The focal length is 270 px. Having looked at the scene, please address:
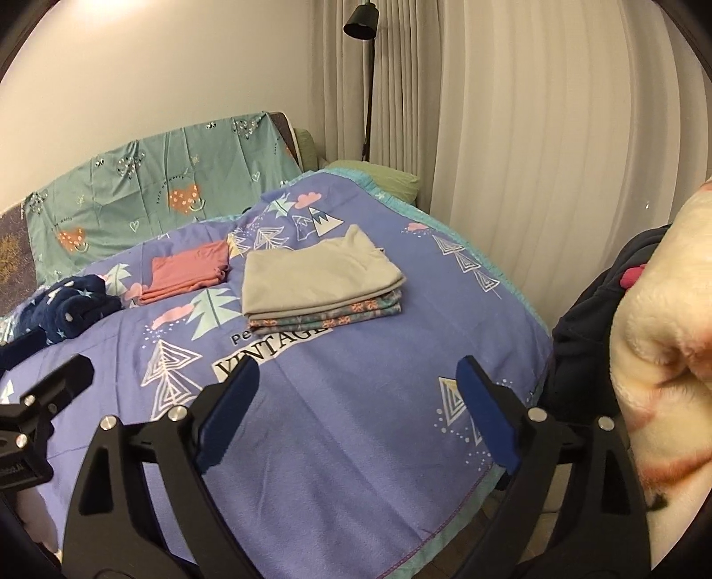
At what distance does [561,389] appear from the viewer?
12.74 inches

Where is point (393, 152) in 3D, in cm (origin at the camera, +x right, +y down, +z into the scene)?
(15.3, -54.7, 106.0)

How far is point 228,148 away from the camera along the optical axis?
3.419 ft

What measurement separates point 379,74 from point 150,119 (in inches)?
42.53

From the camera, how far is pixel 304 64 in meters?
1.24

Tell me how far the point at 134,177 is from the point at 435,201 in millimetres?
1282

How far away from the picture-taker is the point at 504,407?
0.07m

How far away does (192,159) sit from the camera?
96.2cm

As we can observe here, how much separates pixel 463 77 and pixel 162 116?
4.294 feet

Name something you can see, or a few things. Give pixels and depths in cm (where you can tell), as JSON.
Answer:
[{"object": "cream fleece", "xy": [659, 356]}, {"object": "folded beige garment", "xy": [318, 274], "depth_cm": 39.7}, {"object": "folded pink garment", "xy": [189, 272]}, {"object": "purple bedspread", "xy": [356, 423], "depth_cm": 26.1}]

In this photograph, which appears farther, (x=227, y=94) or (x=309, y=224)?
(x=227, y=94)

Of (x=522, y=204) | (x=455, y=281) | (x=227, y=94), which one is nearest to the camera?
(x=455, y=281)

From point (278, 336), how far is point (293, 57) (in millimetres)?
1649

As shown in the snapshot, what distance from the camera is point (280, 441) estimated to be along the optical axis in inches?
9.34

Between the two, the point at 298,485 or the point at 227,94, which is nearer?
the point at 298,485

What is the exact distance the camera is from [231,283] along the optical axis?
48.6 centimetres

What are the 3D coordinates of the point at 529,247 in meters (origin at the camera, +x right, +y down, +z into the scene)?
(0.552, -0.111, 0.745)

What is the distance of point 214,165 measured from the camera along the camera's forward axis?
1.02 m
